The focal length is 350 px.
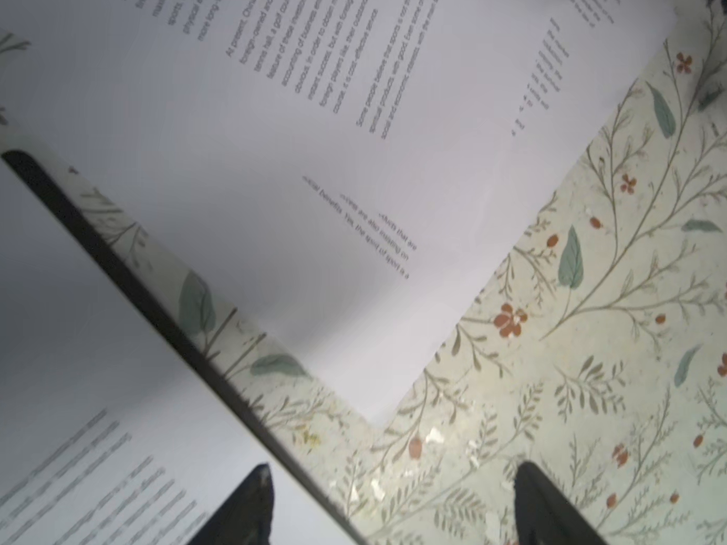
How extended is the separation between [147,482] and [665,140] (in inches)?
12.74

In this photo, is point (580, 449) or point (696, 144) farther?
point (696, 144)

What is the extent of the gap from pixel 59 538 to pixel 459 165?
0.756 ft

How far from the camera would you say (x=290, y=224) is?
169mm

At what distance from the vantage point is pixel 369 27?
179 millimetres

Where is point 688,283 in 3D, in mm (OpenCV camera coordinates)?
(205, 6, 206)

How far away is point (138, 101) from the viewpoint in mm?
161

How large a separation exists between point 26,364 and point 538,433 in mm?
236

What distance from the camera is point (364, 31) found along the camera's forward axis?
178mm

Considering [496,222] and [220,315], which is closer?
[220,315]

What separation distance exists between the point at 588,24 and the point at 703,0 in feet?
0.31

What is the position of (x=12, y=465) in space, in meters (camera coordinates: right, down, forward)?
(-0.134, 0.070, 0.147)

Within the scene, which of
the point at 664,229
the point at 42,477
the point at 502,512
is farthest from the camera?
the point at 664,229

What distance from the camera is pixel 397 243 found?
17.7 centimetres

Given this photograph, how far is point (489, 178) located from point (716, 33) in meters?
0.19

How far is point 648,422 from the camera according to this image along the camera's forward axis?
19.7cm

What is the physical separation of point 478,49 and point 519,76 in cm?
2.7

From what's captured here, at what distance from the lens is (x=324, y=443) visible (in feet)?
0.55

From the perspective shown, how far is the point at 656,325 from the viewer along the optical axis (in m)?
0.20

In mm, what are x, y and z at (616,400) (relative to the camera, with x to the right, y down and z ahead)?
(149, 70, 194)

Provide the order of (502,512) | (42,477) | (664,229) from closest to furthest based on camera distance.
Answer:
(42,477) < (502,512) < (664,229)

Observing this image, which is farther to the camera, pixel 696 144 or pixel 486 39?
pixel 696 144

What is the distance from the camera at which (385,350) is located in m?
0.17
